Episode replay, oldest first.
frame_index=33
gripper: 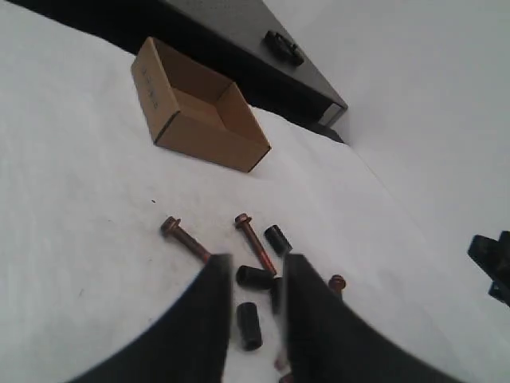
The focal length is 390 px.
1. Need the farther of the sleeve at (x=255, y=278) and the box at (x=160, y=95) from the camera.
box
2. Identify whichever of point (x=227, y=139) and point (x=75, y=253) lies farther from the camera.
point (x=227, y=139)
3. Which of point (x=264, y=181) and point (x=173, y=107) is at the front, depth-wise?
point (x=173, y=107)
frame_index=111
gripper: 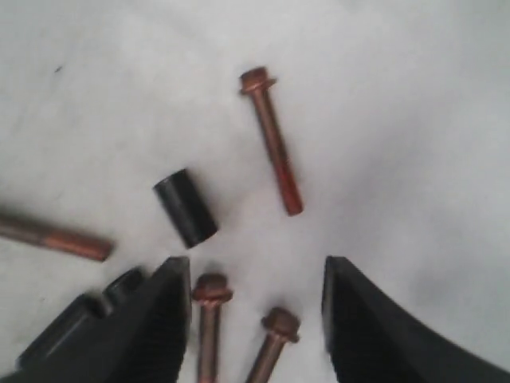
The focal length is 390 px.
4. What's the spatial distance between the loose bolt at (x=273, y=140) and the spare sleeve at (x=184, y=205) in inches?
2.3
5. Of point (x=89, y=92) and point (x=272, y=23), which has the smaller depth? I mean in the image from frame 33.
point (x=89, y=92)
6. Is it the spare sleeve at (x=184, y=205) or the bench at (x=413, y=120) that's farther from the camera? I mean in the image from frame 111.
bench
